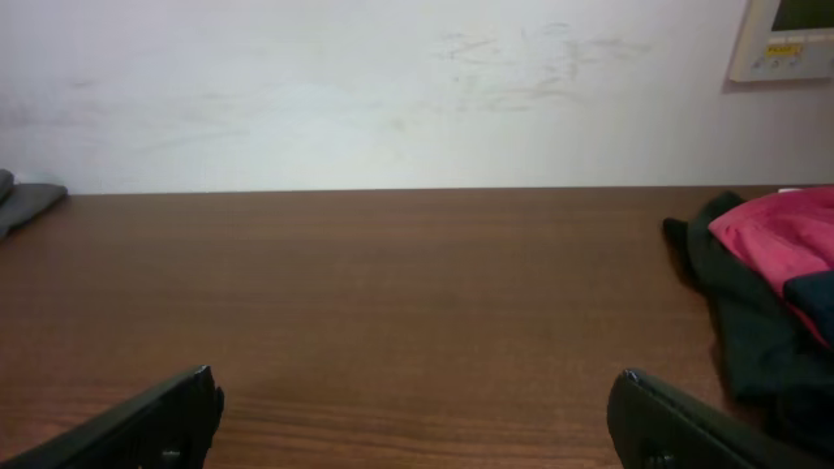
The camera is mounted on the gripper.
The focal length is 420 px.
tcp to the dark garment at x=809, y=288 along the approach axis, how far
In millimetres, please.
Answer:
203 millimetres
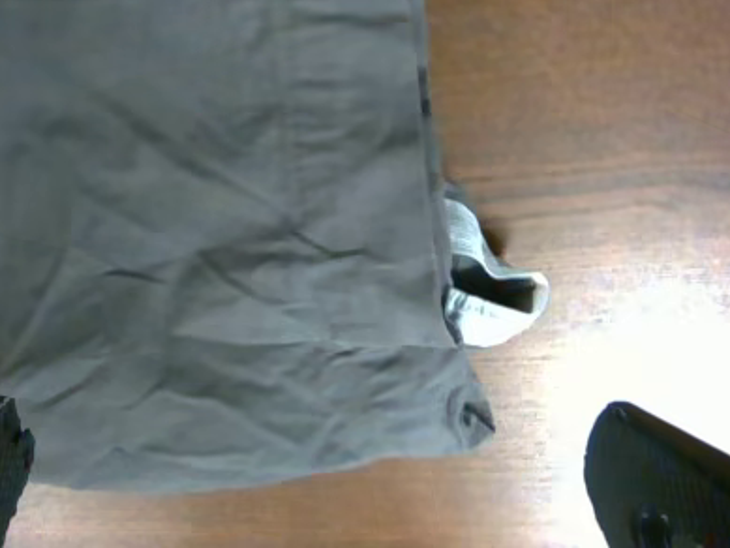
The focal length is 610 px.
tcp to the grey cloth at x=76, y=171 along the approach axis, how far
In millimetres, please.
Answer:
211 millimetres
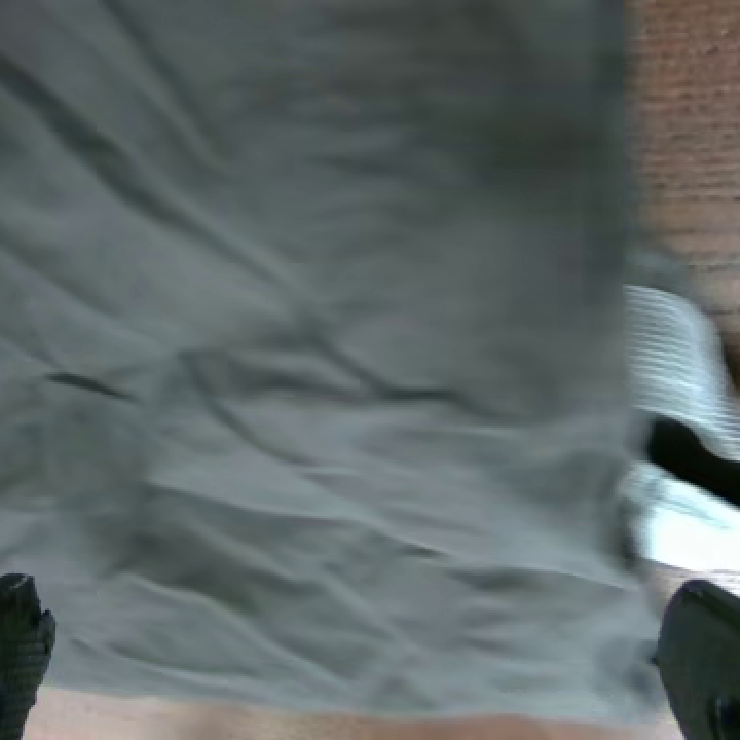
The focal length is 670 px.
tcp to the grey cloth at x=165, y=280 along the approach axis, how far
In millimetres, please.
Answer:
116 millimetres
